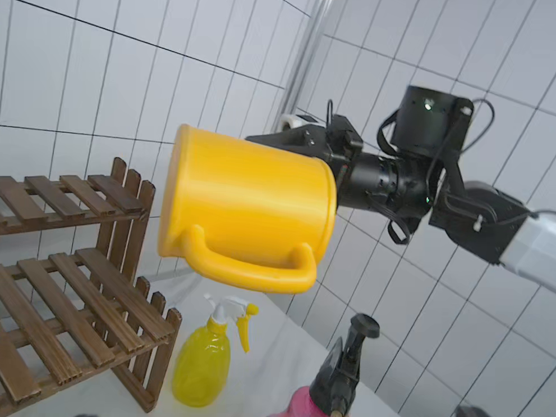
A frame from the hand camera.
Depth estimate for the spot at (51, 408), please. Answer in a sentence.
The spot at (51, 408) has a depth from the camera of 19.5 inches.

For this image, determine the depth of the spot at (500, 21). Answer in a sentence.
The spot at (500, 21) lies at roughly 27.0 inches from the camera.

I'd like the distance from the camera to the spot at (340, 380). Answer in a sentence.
The distance between the lens and the spot at (340, 380) is 15.5 inches.

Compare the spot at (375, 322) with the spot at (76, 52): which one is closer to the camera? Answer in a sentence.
Of the spot at (375, 322) and the spot at (76, 52), the camera is closer to the spot at (375, 322).

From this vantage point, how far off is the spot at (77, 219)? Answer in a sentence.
The distance from the camera to the spot at (77, 219) is 16.7 inches.

